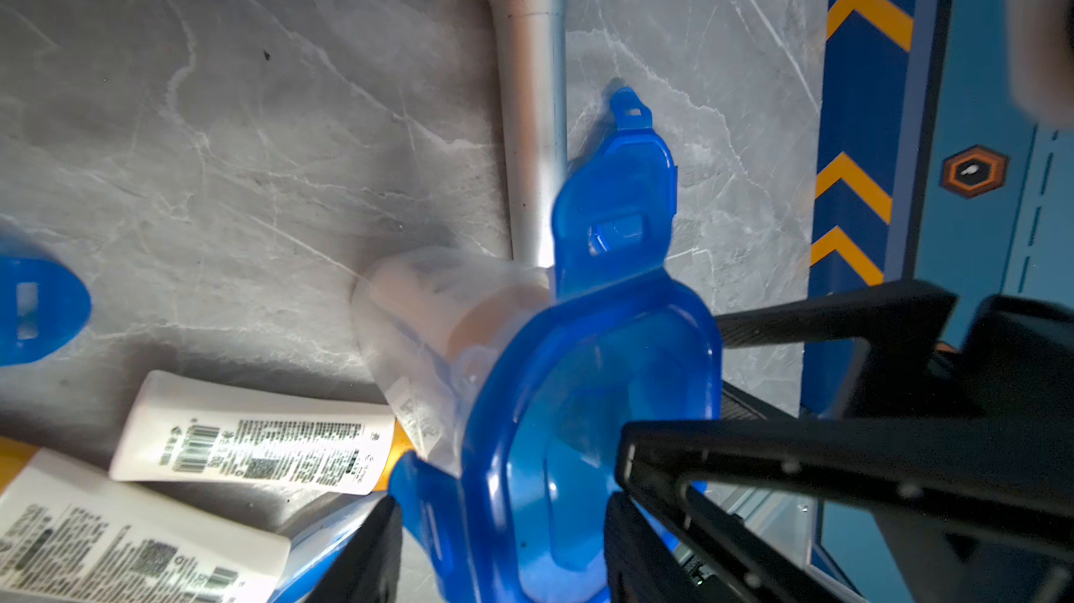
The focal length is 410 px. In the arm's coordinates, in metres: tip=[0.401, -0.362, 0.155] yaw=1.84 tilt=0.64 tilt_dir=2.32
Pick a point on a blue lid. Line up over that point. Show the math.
Blue lid: at (34, 308)
Spot straight below the gripper: (506, 515)
Offset right in the picture ~ -0.107 m
Offset up in the picture ~ 0.035 m
Picture right, in the arm's axes = (cos(yaw), sin(yaw)) = (cos(1.84), sin(1.84)) = (-0.266, 0.964)
Picture up, in the arm's axes = (-sin(yaw), cos(yaw)) = (-0.964, -0.266)
Move = offset right * picture right + offset up * picture up = -0.107 * (-0.266, 0.964) + 0.035 * (-0.964, -0.266) = (-0.005, -0.112) m
Goal = tip + move = (0.401, -0.362) + (-0.005, -0.112) = (0.396, -0.474) m
Distance to move = sqrt((-0.005)**2 + (-0.112)**2) = 0.112 m
Lined up already (within 0.02 m)? 0.112 >= 0.02, so no
